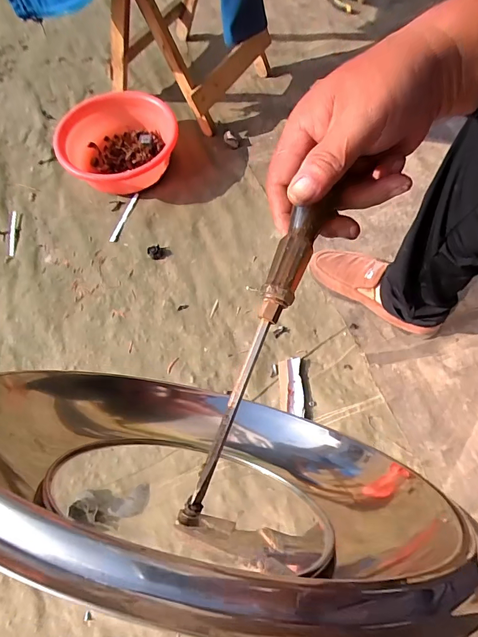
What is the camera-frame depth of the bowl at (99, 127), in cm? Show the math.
Edge pixels: (52, 138), (178, 138)
Physical size parallel to the image plane ≈ 27.6 cm
Apparent size = 178 − 52 = 126 px
Focal length ≈ 380 px
Distance from the camera = focal length × physical size / apparent size = 380 × 27.6 / 126 = 83.2 cm
